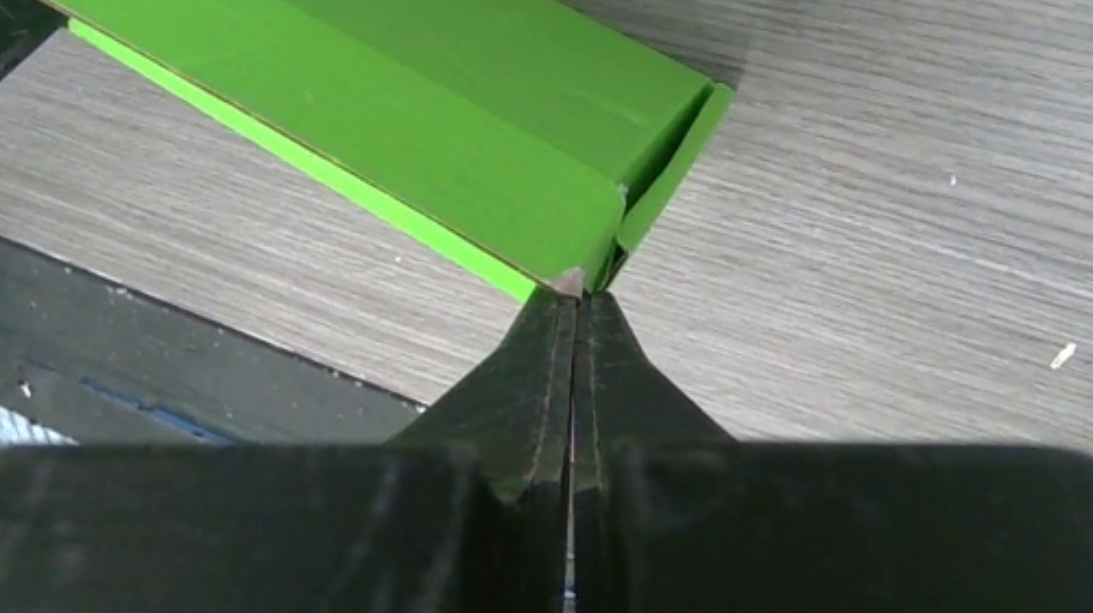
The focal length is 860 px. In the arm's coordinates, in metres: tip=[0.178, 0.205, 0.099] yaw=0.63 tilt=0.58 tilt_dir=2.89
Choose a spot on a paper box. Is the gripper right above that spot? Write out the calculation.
Paper box: pixel (522, 136)
Going straight down, the gripper lands at: (706, 141)
Gap right in the image ~ -0.014 m
Gap up in the image ~ 0.025 m
Image right, in the arm's axes = (cos(yaw), sin(yaw)) = (cos(0.63), sin(0.63)) = (0.808, 0.589)
Image up, in the arm's axes = (-sin(yaw), cos(yaw)) = (-0.589, 0.808)
Move = gap right * image right + gap up * image up = -0.014 * (0.808, 0.589) + 0.025 * (-0.589, 0.808) = (-0.026, 0.012) m
Goal = tip + move = (0.178, 0.205) + (-0.026, 0.012) = (0.152, 0.217) m
Distance to move = sqrt((-0.026)**2 + 0.012**2) = 0.029 m
Lined up (within 0.02 m)? 0.029 >= 0.02, so no
